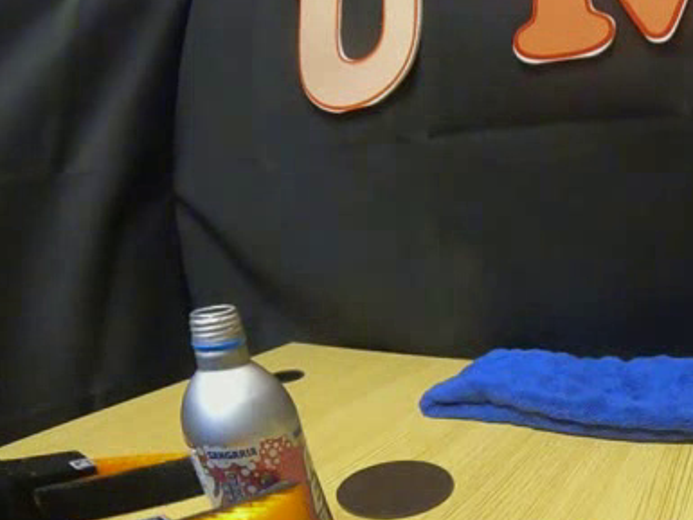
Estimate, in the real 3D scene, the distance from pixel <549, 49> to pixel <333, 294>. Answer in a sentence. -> The segment joining pixel <549, 49> and pixel <333, 294> has a length of 527mm.
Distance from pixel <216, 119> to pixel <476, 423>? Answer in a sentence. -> The segment joining pixel <476, 423> and pixel <216, 119> has a length of 878mm.
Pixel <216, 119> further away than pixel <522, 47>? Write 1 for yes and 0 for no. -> 1
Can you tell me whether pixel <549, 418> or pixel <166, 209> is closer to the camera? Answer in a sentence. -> Checking pixel <549, 418> against pixel <166, 209>, the one with less depth is pixel <549, 418>.
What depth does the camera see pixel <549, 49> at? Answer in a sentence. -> The z-distance from the camera to pixel <549, 49> is 584mm.
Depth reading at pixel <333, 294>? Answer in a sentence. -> The distance from the camera to pixel <333, 294> is 924mm.
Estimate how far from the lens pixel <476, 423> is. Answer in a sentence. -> Pixel <476, 423> is at a depth of 550mm.
